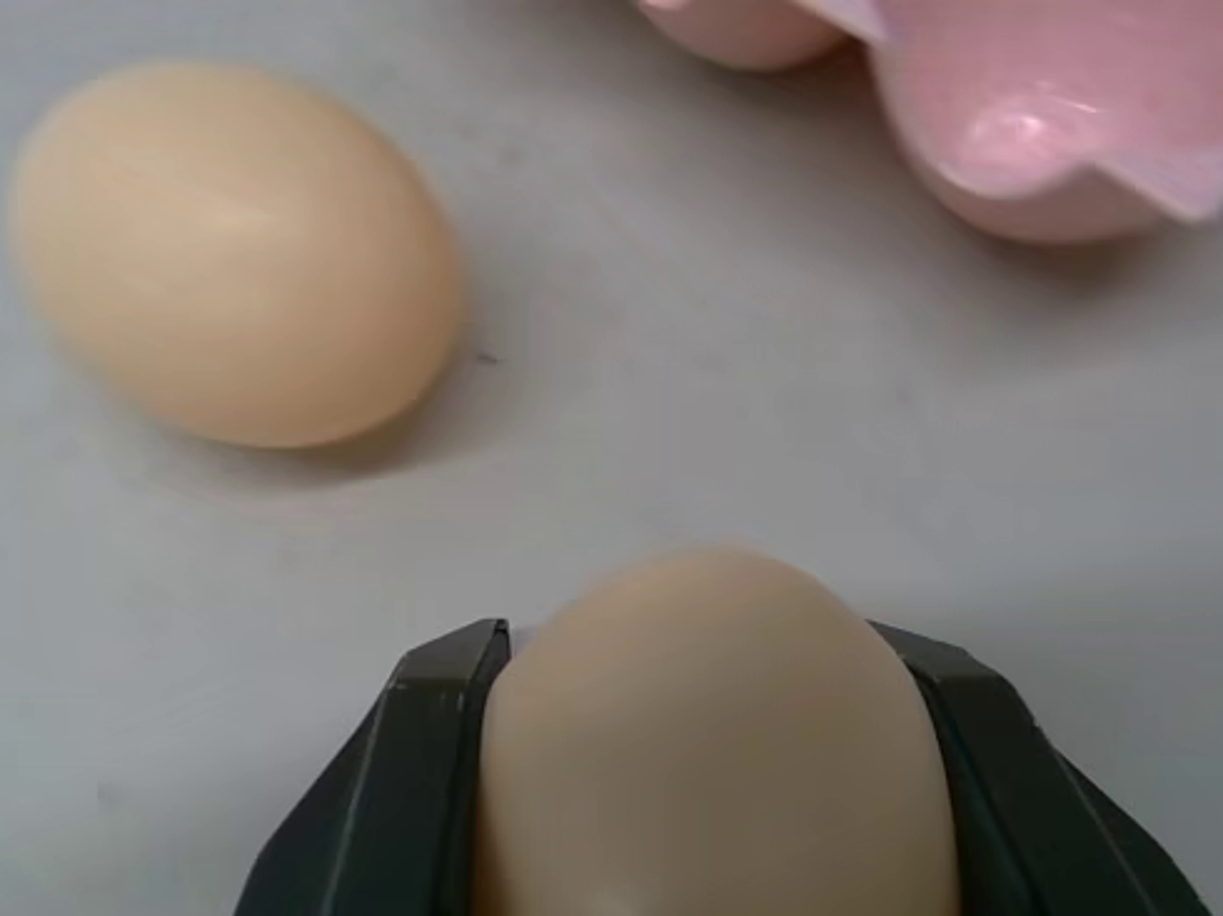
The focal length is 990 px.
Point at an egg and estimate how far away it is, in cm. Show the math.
Location: (717, 874)
Opposite edges: (477, 864), (953, 850)
Span in the image = √((953 − 477)² + (864 − 850)²) = 476 px
True span ≈ 3.3 cm
Distance from the camera = focal length × true span ÷ span in the image = 990 × 3.3 ÷ 476 = 6.9 cm
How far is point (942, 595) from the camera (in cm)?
9.4
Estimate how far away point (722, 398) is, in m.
0.111
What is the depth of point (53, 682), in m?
0.103
